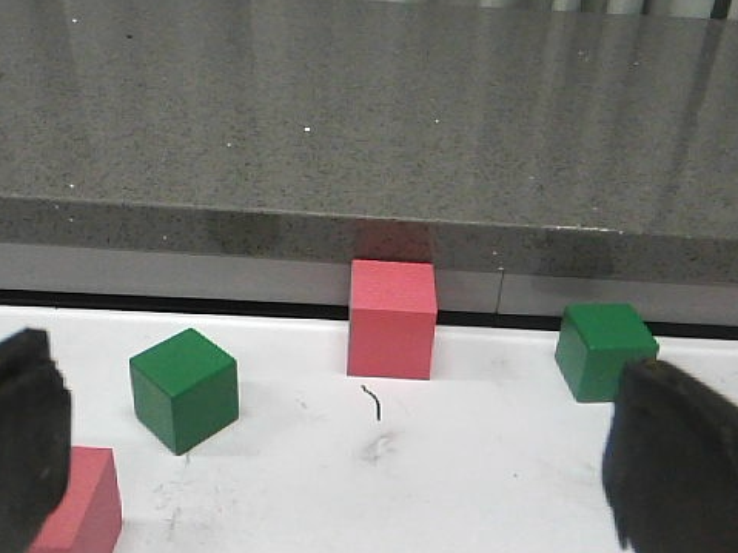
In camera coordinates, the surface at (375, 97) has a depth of 74 centimetres.
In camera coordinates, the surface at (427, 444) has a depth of 50 centimetres.
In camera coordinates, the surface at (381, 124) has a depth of 69 centimetres.
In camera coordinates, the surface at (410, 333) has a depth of 52 centimetres.
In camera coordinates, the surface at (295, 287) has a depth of 59 centimetres.
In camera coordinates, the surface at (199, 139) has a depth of 64 centimetres.
